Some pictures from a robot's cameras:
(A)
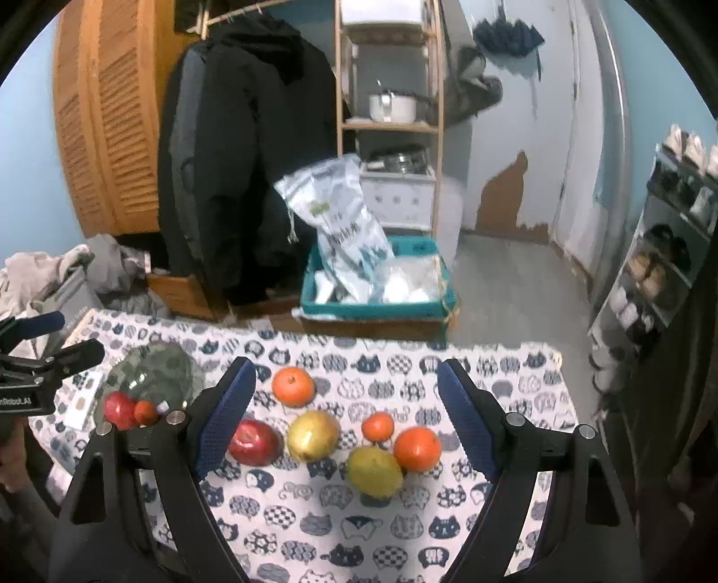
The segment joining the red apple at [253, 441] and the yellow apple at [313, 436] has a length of eight centimetres.
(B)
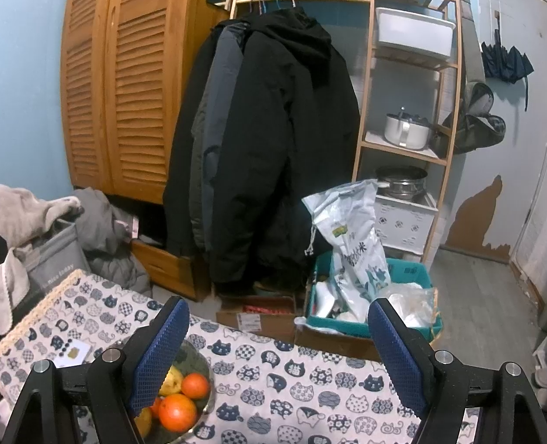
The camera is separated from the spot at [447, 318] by one hundred one centimetres.
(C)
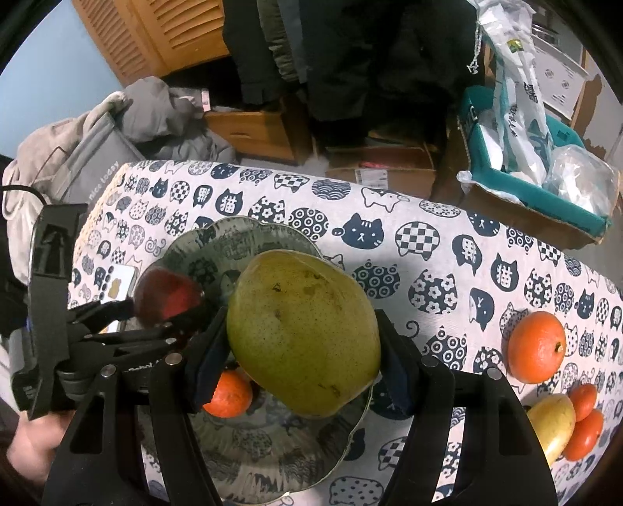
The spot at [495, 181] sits twenty-four centimetres from the camera.
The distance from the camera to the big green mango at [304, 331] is eight centimetres.
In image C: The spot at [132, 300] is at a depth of nineteen centimetres.
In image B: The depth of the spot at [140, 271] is one hundred three centimetres.
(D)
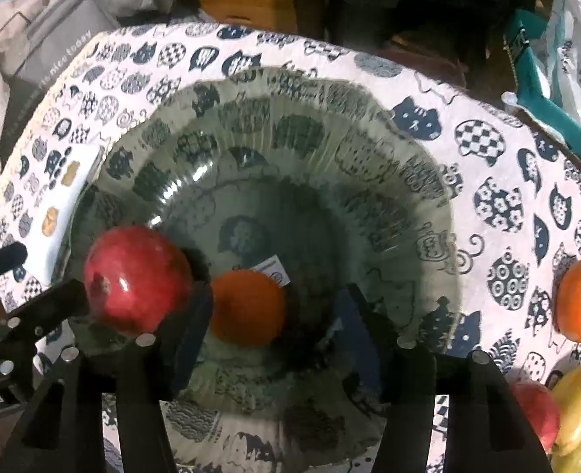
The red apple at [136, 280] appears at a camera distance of twelve centimetres.
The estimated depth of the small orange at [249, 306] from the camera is fourteen centimetres.
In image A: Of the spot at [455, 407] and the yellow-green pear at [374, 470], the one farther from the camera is the yellow-green pear at [374, 470].
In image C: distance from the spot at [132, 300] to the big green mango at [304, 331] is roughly twenty centimetres
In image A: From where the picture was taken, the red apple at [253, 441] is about twenty-nine centimetres away.
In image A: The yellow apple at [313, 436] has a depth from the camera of thirty centimetres.
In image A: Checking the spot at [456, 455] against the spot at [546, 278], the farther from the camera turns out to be the spot at [546, 278].
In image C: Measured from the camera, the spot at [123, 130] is forty-eight centimetres away.
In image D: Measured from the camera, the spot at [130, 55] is twenty-four centimetres away.
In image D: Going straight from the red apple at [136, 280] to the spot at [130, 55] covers thirty centimetres.
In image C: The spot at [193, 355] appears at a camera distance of eight centimetres.
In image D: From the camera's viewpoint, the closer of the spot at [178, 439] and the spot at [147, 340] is the spot at [147, 340].
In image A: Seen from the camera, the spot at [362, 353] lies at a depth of forty-five centimetres.
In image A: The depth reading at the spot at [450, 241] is one hundred seventeen centimetres.
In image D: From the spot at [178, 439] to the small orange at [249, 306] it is twelve centimetres.
